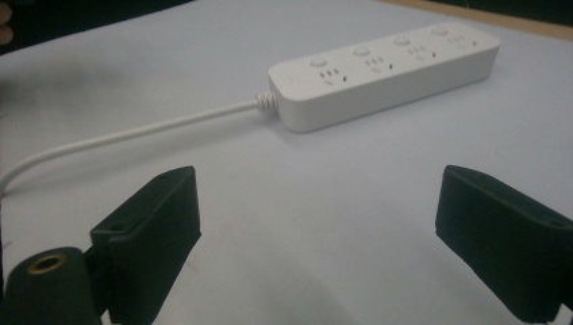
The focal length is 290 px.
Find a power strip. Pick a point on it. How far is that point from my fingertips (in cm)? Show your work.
Where the fingertips would meet: at (309, 179), depth ≈ 11.2 cm
Power strip: at (385, 67), depth ≈ 23.8 cm
Ahead = object depth - fingertip depth = 23.8 - 11.2 = 12.6 cm
Right of the fingertips ≈ 7.2 cm
Down from the fingertips ≈ -8.4 cm
Straight-line distance = √(ahead² + right² + down²) = √(12.6² + 7.2² + (-8.4)²) = 16.8 cm
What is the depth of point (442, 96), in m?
0.256
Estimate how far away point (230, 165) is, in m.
0.217
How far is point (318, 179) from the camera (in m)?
0.201
